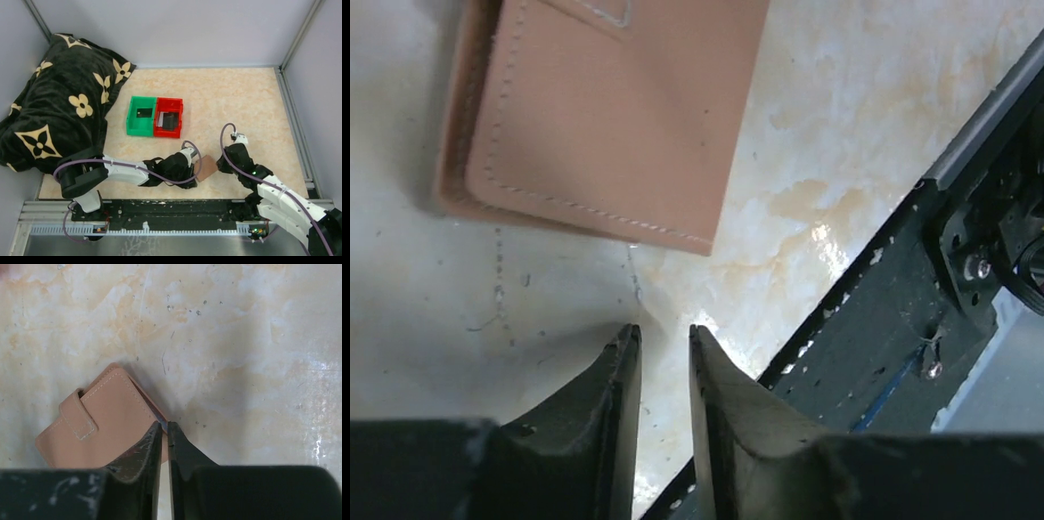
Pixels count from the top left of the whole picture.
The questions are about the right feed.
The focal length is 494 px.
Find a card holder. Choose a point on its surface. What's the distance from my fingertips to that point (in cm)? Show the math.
Where the fingertips would meet: pixel (663, 337), depth ≈ 14.9 cm
Card holder: pixel (606, 114), depth ≈ 11.3 cm
Forward = object depth − fingertip depth = 11.3 − 14.9 = -3.6 cm
Right of the fingertips ≈ -1.3 cm
Down from the fingertips ≈ -5.6 cm
Distance = √(forward² + right² + down²) = √((-3.6)² + (-1.3)² + (-5.6)²) = 6.8 cm
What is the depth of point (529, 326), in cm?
13.5
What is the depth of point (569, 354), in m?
0.144
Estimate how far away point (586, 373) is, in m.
0.105
